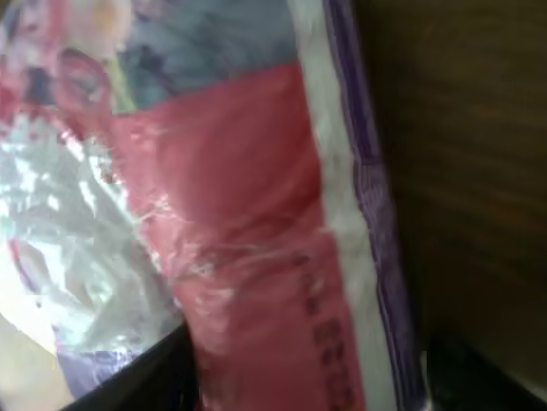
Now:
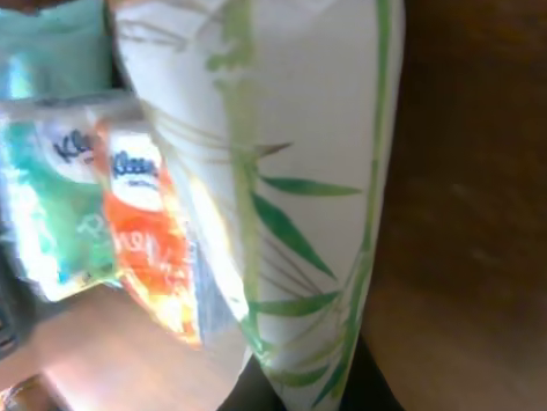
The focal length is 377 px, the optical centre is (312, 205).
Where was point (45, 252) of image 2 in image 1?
out of view
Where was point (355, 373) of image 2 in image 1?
on the gripper
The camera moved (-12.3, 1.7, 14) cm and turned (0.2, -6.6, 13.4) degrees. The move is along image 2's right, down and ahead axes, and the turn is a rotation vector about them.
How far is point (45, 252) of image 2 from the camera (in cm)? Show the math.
Match in image 1: out of view, so can't triangulate
Depth by eye ~ 13.4 cm
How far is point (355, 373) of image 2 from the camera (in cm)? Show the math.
Match in image 1: it moves with the camera, so can't triangulate
Depth by eye ~ 6.7 cm
